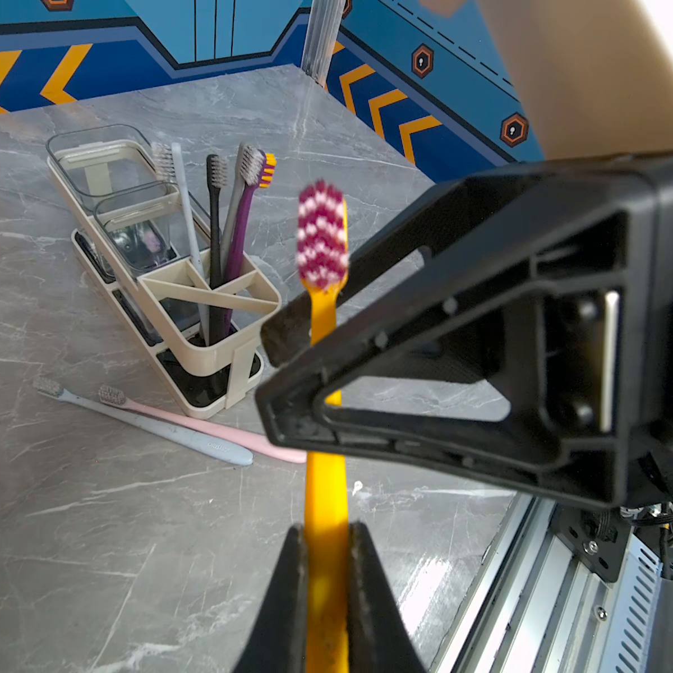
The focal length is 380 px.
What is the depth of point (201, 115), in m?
0.566
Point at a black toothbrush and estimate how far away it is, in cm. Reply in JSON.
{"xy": [216, 166], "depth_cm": 26.3}
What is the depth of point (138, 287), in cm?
26.6
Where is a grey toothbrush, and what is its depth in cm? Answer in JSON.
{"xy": [193, 440], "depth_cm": 31.9}
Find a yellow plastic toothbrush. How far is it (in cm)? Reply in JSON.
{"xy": [321, 216], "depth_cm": 8.7}
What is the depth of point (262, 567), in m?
0.291
